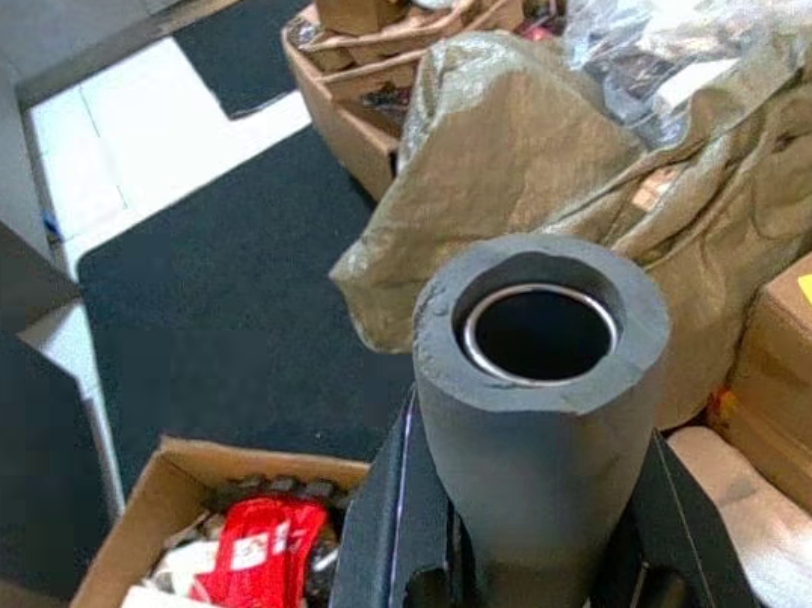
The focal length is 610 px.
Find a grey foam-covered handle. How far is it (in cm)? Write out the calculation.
Pixel: (539, 457)
Edges: (430, 451), (645, 451)
Span in the image = 645 − 430 = 215 px
Physical span ≈ 2.2 cm
Distance from the camera = focal length × physical span ÷ span in the image = 610 × 2.2 ÷ 215 = 6.2 cm
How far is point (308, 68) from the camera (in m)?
1.12
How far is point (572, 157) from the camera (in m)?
0.67
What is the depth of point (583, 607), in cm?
8.3
